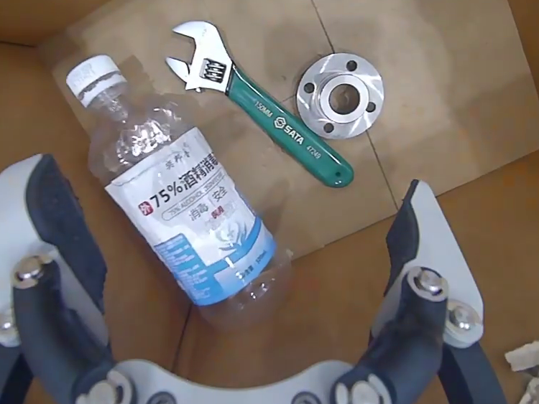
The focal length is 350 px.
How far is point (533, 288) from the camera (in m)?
0.146
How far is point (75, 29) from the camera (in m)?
0.226
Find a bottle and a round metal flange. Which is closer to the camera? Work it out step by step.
Bottle: at (155, 164), depth ~ 19.0 cm
Round metal flange: at (341, 91), depth ~ 22.4 cm
Comparison: 19.0 < 22.4
Answer: bottle
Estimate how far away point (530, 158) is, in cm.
22.6
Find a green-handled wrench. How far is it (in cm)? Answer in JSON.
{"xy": [210, 69], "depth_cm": 22.3}
